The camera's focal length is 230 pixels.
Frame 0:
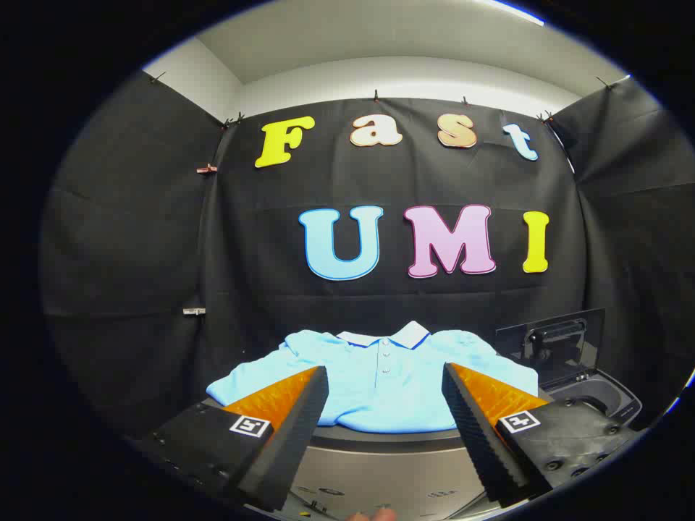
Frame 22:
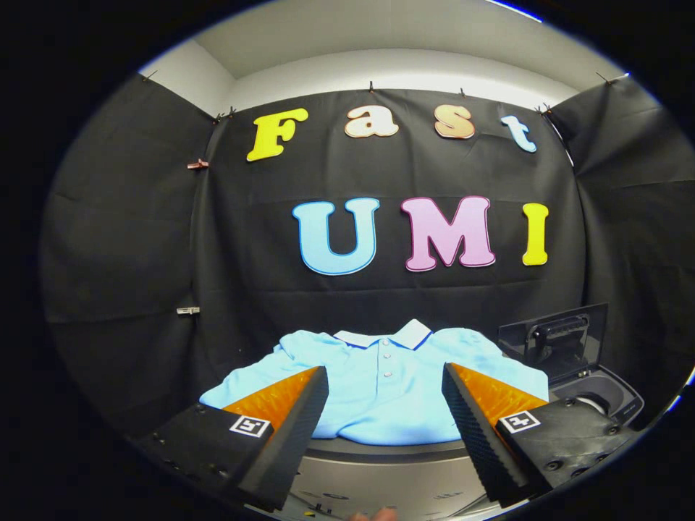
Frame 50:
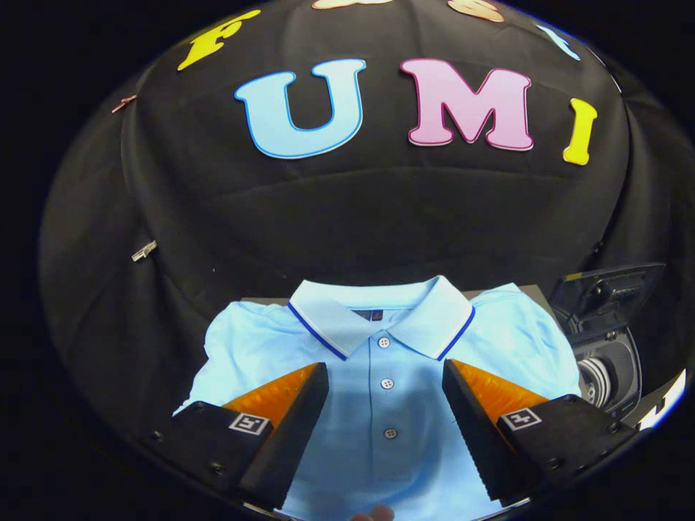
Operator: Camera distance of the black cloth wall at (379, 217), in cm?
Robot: approx. 63.9 cm
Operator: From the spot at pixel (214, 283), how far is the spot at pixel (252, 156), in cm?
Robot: approx. 61.0 cm
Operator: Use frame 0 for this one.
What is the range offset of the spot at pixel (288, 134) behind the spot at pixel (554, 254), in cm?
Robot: approx. 19.2 cm
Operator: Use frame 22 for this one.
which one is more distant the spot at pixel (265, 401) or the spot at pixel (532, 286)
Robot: the spot at pixel (532, 286)
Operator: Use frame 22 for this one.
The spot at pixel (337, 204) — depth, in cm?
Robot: approx. 85.3 cm
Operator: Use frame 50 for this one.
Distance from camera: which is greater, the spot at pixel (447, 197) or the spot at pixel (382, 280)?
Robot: the spot at pixel (382, 280)
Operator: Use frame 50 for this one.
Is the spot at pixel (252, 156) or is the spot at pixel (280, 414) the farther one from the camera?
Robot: the spot at pixel (252, 156)
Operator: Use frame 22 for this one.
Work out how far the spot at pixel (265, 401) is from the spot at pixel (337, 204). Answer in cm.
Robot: approx. 82.3 cm
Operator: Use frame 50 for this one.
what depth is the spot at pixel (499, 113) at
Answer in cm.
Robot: approx. 38.3 cm
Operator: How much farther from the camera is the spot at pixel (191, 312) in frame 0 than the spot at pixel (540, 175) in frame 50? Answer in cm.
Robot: 33.0 cm
